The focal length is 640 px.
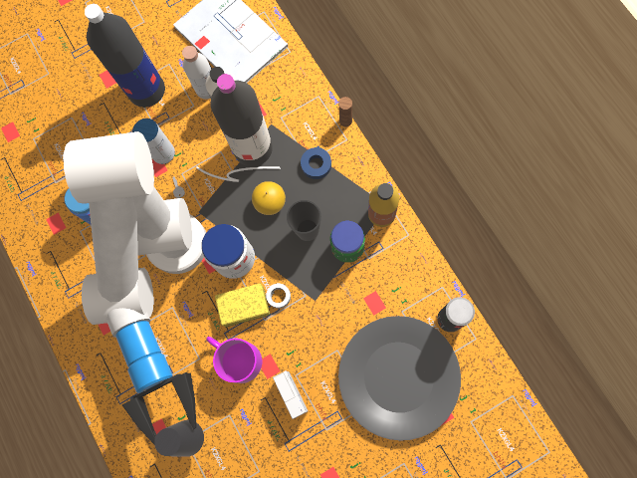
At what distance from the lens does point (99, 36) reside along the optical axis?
1203 mm

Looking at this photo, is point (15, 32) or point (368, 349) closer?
point (368, 349)

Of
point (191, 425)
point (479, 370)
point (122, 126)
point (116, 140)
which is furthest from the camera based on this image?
point (122, 126)

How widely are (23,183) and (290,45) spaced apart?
2.224 ft

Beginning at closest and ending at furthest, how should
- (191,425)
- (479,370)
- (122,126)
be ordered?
(191,425), (479,370), (122,126)

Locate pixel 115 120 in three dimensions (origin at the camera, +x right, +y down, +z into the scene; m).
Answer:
(-0.460, -0.268, 1.454)

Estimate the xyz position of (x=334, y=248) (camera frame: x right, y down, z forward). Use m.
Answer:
(0.033, 0.019, 1.277)

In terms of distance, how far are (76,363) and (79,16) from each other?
0.816 m

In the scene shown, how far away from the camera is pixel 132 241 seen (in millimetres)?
1108

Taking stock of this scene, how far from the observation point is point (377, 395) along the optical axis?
4.189 feet

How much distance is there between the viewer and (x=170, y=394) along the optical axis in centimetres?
130.3

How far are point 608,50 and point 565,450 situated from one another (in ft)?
2.437

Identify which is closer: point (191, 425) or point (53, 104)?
point (191, 425)

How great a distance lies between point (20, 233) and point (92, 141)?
0.544m

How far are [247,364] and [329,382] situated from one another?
17.2cm

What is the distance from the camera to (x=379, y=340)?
1.298 m

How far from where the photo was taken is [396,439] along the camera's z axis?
4.068 ft

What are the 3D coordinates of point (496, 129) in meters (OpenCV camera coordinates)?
(0.438, -0.269, 1.578)

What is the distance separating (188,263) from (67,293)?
0.907 feet

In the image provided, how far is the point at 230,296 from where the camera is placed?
130.4 centimetres

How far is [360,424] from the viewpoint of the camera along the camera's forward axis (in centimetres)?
125.0

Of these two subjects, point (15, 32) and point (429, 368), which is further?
point (15, 32)

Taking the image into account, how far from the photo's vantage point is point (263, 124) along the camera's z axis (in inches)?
50.32
